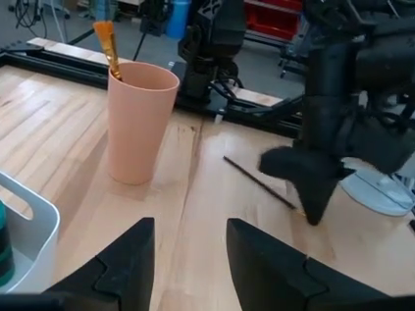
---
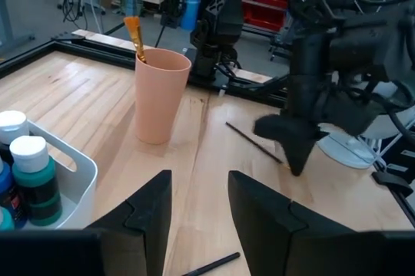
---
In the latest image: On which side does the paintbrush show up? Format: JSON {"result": "left"}
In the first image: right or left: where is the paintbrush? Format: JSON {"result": "left"}
